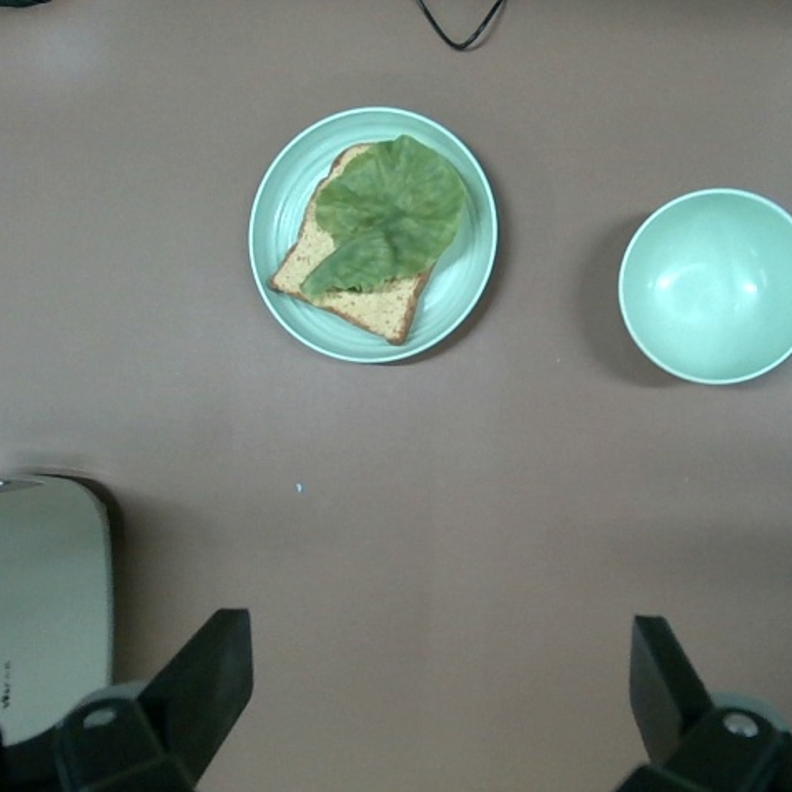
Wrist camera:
**Question:** Give your best guess for how wide the light blue plate at 465,267 is. Report lengths in cm.
**Answer:** 19.8 centimeters

**Question:** Along the viewing direction, how far away is the light blue plate at 465,267, in cm?
**Answer:** 50.6 centimeters

